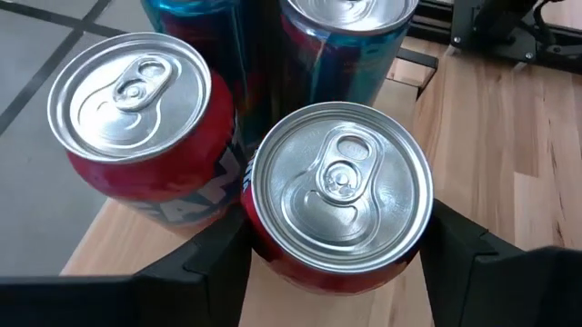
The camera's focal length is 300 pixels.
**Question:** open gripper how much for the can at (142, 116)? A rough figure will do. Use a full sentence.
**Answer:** Side to side, the width of the can at (142, 116) is about 6 cm.

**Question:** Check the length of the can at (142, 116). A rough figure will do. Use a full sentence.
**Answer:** A ruler laid along the can at (142, 116) would read about 8 cm.

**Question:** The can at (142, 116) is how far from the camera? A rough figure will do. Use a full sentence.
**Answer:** From the lens, the can at (142, 116) is about 9 cm away.

